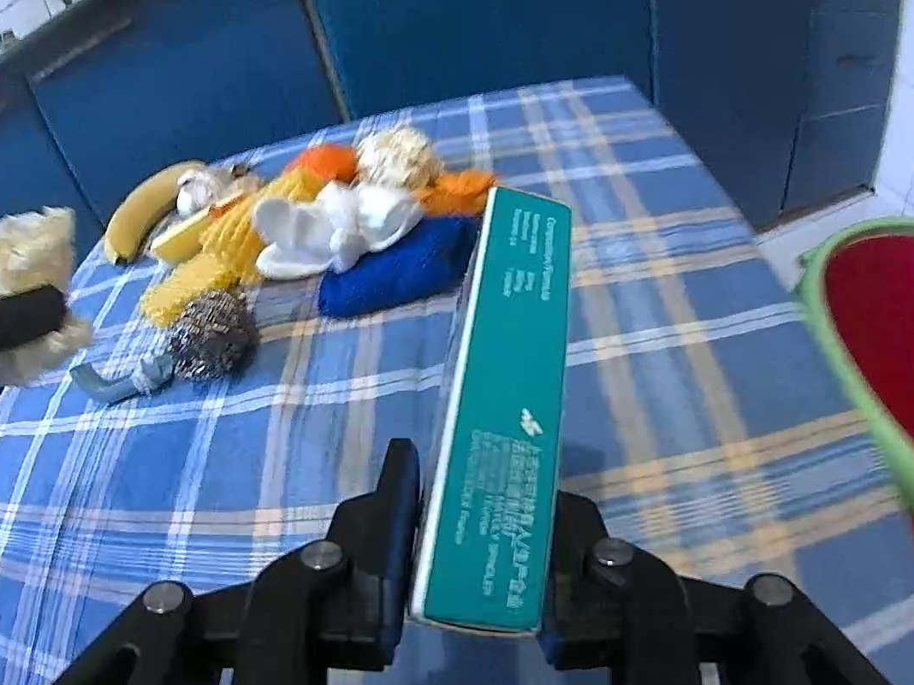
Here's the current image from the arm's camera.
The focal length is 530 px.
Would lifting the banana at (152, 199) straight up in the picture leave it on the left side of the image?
yes
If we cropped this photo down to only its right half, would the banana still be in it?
no
